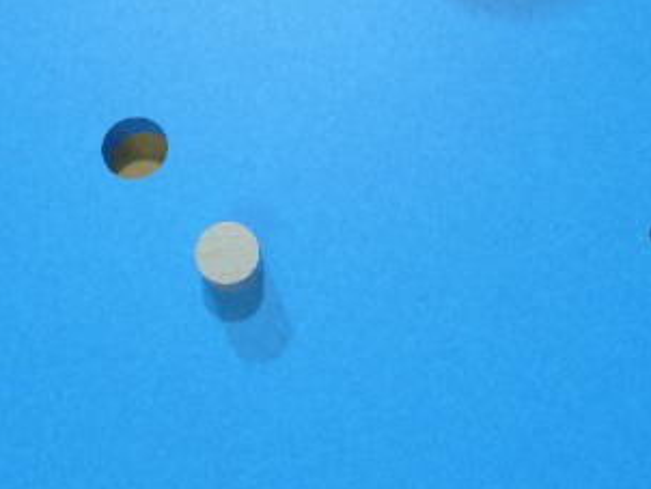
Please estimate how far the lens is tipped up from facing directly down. 14 degrees
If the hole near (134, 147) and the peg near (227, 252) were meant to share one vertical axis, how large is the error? 38 millimeters
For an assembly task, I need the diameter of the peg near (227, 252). 15 millimeters
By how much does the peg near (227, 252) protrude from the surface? 10 millimeters
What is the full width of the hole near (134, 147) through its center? 17 millimeters
